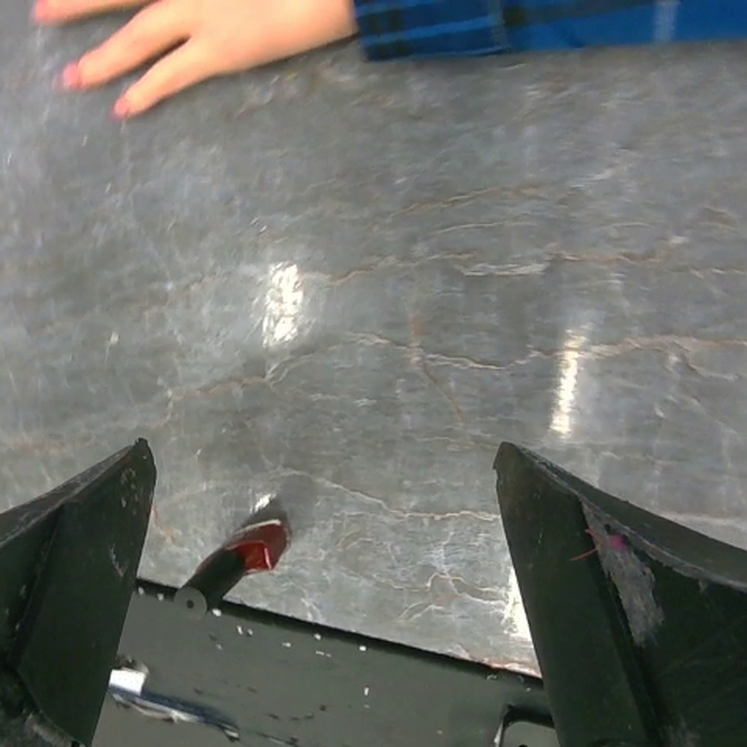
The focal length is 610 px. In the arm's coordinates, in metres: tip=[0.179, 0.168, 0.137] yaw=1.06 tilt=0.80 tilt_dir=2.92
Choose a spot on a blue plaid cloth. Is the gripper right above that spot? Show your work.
Blue plaid cloth: pixel (394, 27)
Where the gripper would land: (405, 390)
Gap right in the image: about 0.001 m
Gap up in the image: about 0.137 m
Image right, in the arm's axes = (cos(yaw), sin(yaw)) = (cos(1.06), sin(1.06)) = (0.489, 0.872)
Image up, in the arm's axes = (-sin(yaw), cos(yaw)) = (-0.872, 0.489)
Move = gap right * image right + gap up * image up = 0.001 * (0.489, 0.872) + 0.137 * (-0.872, 0.489) = (-0.119, 0.068) m
New position = tip + move = (0.179, 0.168) + (-0.119, 0.068) = (0.060, 0.236) m
Distance to move = sqrt((-0.119)^2 + 0.068^2) = 0.137 m
Lined up (within 0.02 m)? 0.137 >= 0.02, so no
